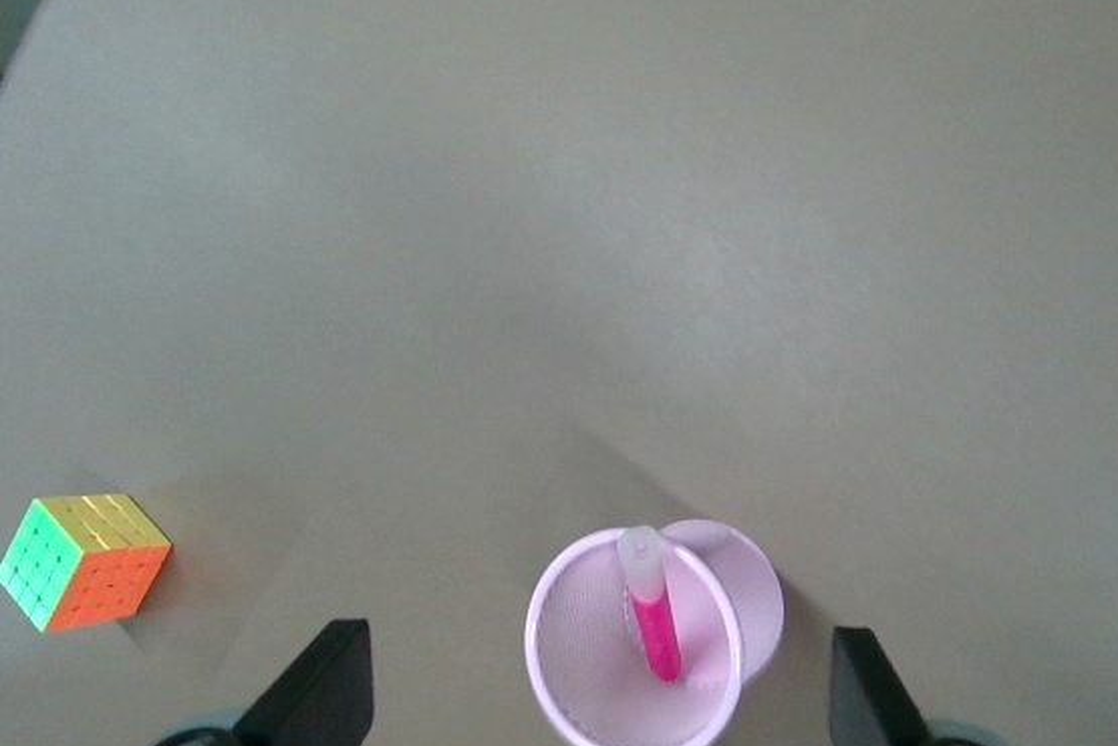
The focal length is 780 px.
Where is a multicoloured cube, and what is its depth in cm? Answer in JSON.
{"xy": [87, 561], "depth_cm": 47.3}
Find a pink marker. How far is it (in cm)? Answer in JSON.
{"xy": [655, 628], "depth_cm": 32.5}
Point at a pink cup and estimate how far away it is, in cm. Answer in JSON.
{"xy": [750, 593], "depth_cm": 36.8}
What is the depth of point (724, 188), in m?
0.403
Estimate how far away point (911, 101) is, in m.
0.374
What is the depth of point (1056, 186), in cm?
34.7
